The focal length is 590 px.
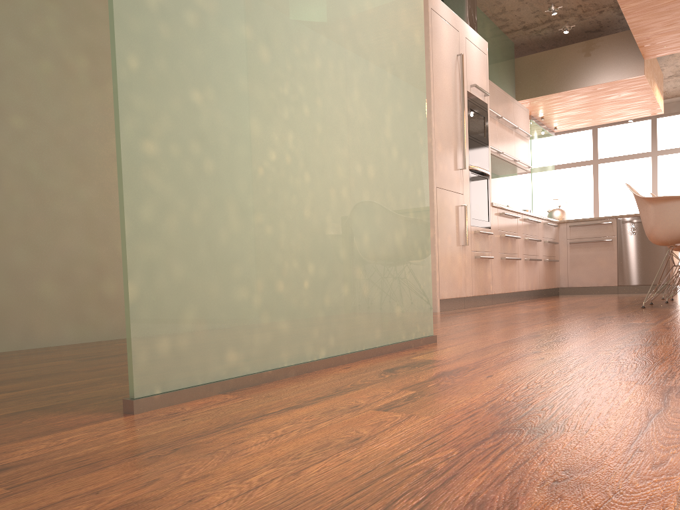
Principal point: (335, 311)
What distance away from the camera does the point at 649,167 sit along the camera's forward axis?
11.0 m

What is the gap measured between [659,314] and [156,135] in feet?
9.77

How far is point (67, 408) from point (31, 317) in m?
1.56

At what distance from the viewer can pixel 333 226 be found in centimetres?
164

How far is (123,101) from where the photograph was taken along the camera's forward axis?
109cm

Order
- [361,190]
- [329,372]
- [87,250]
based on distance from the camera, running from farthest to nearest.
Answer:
1. [87,250]
2. [361,190]
3. [329,372]

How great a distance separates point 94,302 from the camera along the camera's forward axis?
2.77m

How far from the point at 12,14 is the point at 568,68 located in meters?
6.96

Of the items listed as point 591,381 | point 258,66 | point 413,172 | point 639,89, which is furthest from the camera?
point 639,89

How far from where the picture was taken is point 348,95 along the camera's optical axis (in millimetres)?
1713

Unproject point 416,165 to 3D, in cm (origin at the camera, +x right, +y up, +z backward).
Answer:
(28, 52, -207)

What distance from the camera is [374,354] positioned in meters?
1.81

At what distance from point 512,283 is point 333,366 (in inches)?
172

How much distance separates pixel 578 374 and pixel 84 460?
1057 millimetres

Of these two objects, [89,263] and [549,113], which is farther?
[549,113]

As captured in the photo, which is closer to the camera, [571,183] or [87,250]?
[87,250]

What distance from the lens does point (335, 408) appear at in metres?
1.09

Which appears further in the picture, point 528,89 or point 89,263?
point 528,89

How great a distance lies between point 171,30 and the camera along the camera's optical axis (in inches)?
46.4

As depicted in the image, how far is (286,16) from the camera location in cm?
148

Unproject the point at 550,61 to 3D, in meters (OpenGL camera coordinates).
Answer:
(2.81, 3.28, -7.68)

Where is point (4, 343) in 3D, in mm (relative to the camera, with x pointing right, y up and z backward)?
(-1374, -132, -2435)

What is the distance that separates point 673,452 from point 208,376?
2.85ft
